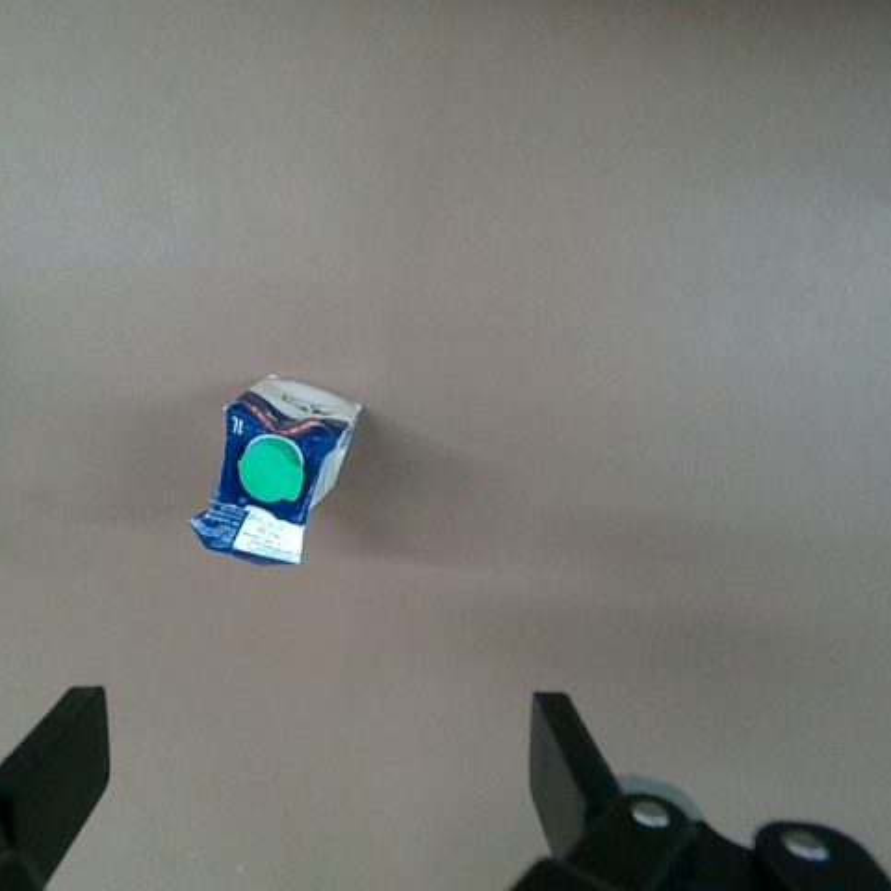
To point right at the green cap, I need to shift 3.8 cm left and 2.9 cm up.
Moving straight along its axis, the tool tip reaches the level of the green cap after 20.2 cm.
